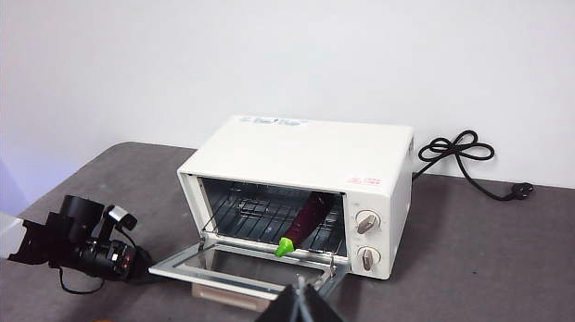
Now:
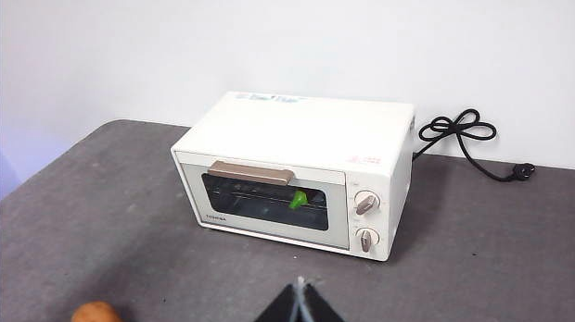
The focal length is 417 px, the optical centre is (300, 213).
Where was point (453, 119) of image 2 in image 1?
[451, 140]
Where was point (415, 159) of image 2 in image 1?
[415, 179]
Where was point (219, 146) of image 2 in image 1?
[225, 168]
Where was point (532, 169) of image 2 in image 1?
[531, 189]
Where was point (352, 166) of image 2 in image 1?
[353, 186]
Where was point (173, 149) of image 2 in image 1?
[180, 171]
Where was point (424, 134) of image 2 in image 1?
[423, 155]
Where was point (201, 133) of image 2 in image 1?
[208, 155]
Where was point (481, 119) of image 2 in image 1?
[479, 140]
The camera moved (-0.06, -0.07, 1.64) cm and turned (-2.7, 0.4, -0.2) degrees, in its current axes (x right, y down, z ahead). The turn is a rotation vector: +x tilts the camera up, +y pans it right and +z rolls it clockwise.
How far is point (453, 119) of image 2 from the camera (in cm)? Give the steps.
Match in image 1: (451, 140)
Lens distortion: small
Corrected for the turn = (451, 140) rotated by (2.7, -0.4, 0.2) degrees = (449, 120)
Disparity in x = 449 − 453 = -4 px, too small to triangulate
Depth by eye ≈ 88.3 cm
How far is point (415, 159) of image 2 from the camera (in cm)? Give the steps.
Match in image 1: (415, 179)
Lens distortion: small
Corrected for the turn = (415, 179) rotated by (2.7, -0.4, 0.2) degrees = (413, 160)
Disparity in x = 413 − 415 = -2 px, too small to triangulate
Depth by eye ≈ 93.1 cm
